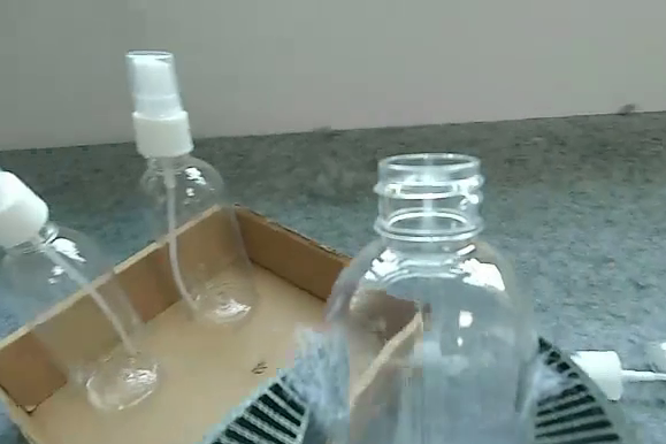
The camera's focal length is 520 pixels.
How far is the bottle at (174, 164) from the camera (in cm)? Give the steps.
Physical size ≈ 14.6 cm
Opposite edges: (137, 52), (228, 322)
Size in the image = sqrt((228 - 137)^2 + (322 - 52)^2) = 285 px
Depth = focal length * physical size / size in the image = 520 * 14.6 / 285 = 26.6 cm
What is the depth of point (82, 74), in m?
0.42
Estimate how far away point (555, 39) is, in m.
0.41
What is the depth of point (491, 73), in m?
0.43
